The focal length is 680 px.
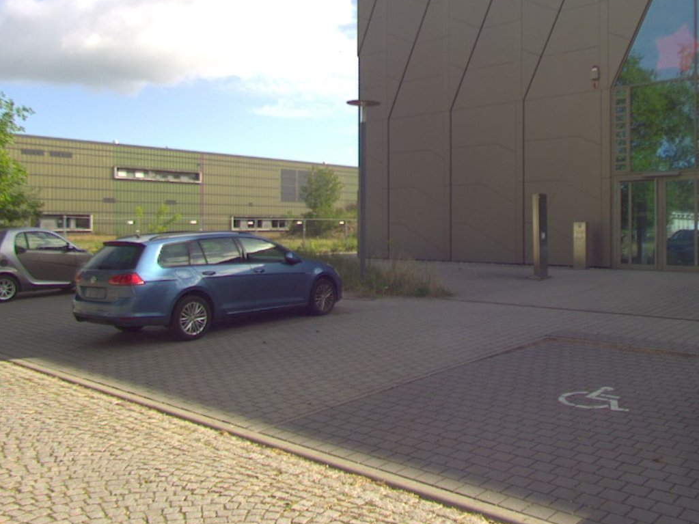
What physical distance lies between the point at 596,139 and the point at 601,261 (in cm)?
332

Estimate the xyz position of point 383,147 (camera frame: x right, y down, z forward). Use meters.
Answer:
(1.26, -3.97, 24.13)

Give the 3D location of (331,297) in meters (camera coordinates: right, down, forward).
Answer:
(-0.28, 0.59, 11.82)

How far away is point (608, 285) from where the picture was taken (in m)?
14.8

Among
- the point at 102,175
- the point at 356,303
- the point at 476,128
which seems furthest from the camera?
the point at 102,175

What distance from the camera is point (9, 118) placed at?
709 inches

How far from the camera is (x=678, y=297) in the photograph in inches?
493

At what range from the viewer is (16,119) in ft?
60.3

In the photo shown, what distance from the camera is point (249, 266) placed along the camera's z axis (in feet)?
34.1

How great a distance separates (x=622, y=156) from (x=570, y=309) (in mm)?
8204

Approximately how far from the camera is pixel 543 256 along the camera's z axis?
53.6ft

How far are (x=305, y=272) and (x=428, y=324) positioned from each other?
227 centimetres

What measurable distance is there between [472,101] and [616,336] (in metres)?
14.0

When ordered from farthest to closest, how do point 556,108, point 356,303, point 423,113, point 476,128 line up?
point 423,113
point 476,128
point 556,108
point 356,303

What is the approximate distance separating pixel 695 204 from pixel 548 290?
5.48m

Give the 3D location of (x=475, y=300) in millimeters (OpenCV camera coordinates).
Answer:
(2446, 726, 13059)

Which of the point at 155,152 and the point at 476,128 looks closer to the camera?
the point at 476,128

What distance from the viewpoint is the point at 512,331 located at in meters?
9.43

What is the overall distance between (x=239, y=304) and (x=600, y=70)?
13.1 metres

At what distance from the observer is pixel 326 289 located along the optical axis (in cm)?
1175

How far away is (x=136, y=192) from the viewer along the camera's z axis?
254 feet

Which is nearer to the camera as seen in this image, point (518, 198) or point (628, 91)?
point (628, 91)

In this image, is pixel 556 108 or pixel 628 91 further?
pixel 556 108
